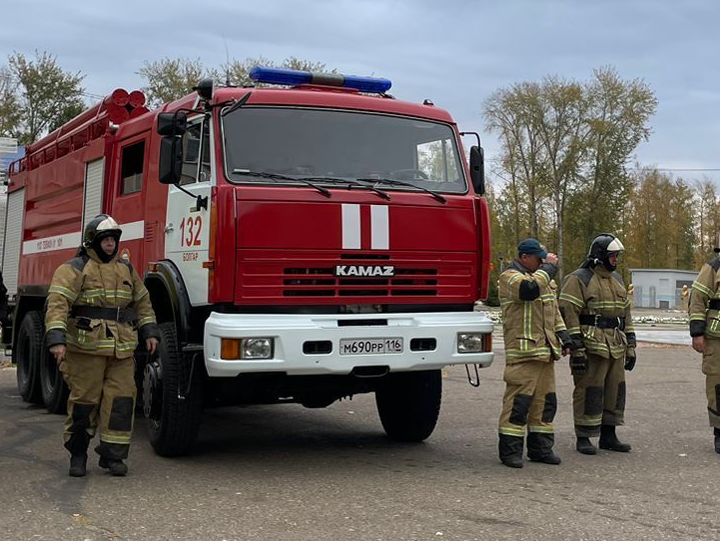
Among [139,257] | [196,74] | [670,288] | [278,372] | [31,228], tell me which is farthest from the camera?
[670,288]

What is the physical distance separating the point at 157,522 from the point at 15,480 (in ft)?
6.25

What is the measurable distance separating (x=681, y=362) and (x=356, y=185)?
15.0 metres

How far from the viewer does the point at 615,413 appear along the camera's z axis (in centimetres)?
1101

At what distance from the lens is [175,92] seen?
49.7m

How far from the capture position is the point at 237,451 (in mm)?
10693

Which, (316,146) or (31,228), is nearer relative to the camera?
(316,146)

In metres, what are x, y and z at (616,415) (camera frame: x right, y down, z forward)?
(2.20, 1.24, 11.02)

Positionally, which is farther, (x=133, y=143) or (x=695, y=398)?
(x=695, y=398)

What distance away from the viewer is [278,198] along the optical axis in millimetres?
9205

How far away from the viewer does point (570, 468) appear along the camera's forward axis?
32.6 feet

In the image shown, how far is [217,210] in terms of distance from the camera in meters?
9.12

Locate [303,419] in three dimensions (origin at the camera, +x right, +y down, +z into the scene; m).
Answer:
(-0.58, 1.52, 13.31)

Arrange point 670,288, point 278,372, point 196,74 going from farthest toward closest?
point 670,288
point 196,74
point 278,372

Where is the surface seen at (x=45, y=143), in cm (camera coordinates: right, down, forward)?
(-353, -143, 1459)

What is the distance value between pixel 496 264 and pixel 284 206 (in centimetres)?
344

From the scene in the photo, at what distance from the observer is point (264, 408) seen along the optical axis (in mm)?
14390

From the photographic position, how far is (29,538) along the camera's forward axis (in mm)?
7144

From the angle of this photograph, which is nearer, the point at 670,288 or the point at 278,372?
the point at 278,372

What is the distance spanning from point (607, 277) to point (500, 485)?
2583 millimetres

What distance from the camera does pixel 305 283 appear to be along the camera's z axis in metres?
9.25

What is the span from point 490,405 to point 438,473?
513 cm

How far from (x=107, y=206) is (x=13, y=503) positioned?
159 inches
